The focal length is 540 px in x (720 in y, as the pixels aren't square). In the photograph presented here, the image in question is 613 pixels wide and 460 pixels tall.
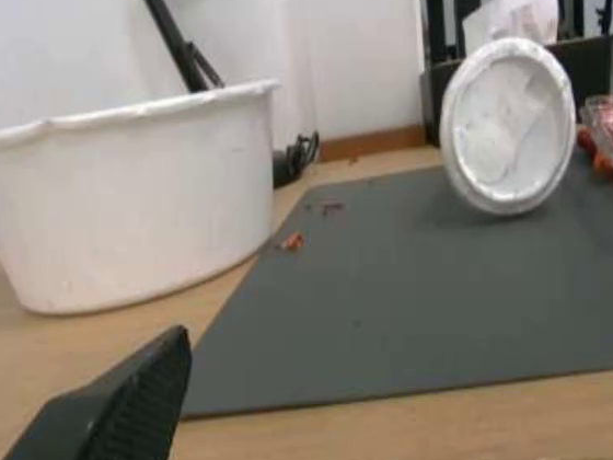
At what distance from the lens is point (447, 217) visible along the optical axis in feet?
1.28

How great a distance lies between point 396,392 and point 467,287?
90 millimetres

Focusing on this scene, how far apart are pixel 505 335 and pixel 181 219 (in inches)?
8.52

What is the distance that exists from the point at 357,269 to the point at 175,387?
8.88 inches

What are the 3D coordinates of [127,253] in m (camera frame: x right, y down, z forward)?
(-0.111, 0.012, 0.348)

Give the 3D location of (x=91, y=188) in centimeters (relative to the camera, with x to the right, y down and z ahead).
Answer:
(-12.7, -1.8, 33.3)

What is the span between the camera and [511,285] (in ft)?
0.86

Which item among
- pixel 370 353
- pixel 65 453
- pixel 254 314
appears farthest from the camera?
pixel 254 314

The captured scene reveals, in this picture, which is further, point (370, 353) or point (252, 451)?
point (370, 353)

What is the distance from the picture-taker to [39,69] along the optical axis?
33.50 inches

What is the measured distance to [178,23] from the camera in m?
0.82

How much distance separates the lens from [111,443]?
0.09m

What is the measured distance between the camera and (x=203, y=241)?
0.37 meters

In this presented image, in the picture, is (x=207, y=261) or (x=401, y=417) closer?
(x=401, y=417)

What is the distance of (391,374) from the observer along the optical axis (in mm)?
212

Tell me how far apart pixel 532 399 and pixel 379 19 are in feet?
2.04

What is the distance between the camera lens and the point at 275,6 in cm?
79.4

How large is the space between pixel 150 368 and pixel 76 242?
0.880ft

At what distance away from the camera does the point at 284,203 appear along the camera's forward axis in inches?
22.52

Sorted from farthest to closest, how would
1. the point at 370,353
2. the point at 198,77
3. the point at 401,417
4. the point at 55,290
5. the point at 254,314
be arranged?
the point at 198,77 > the point at 55,290 > the point at 254,314 > the point at 370,353 > the point at 401,417

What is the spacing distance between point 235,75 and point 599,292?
2.177 ft

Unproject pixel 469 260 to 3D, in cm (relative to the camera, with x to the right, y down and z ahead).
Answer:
(9.6, 1.3, 30.4)

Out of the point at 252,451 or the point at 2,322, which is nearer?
the point at 252,451
